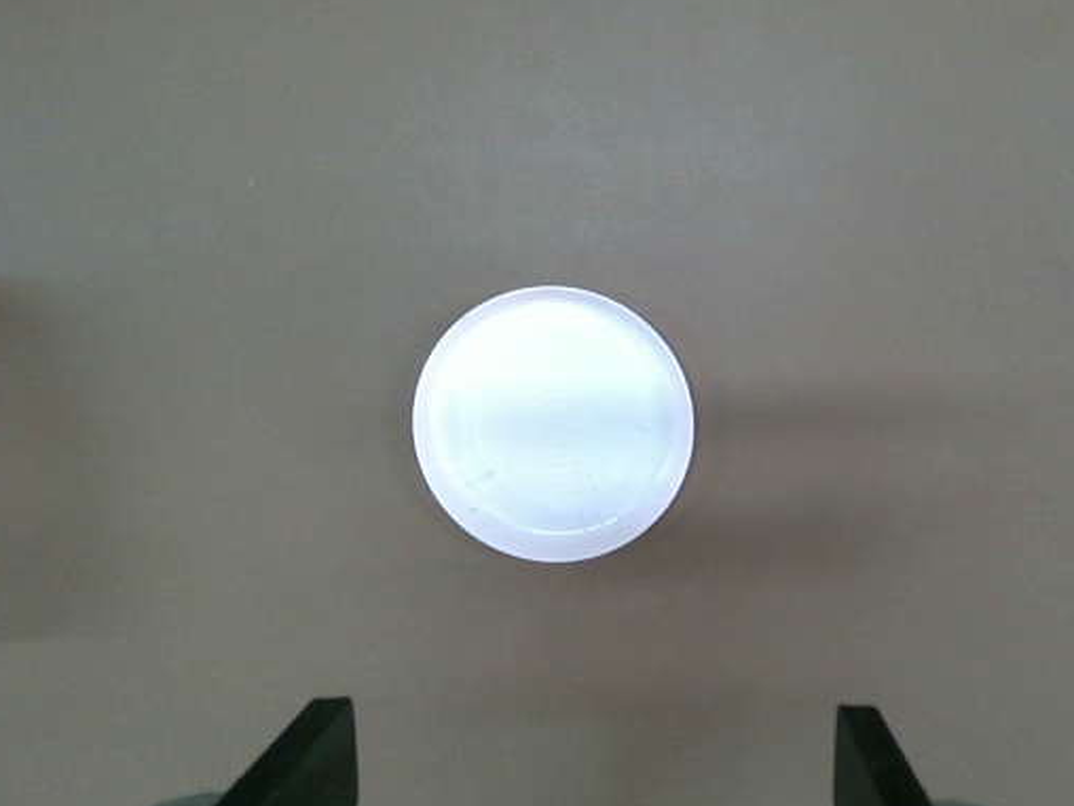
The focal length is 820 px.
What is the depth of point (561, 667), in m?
0.590
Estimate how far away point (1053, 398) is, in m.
0.554
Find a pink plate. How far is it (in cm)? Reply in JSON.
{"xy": [554, 426], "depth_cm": 55.5}
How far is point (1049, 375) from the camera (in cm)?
55.1
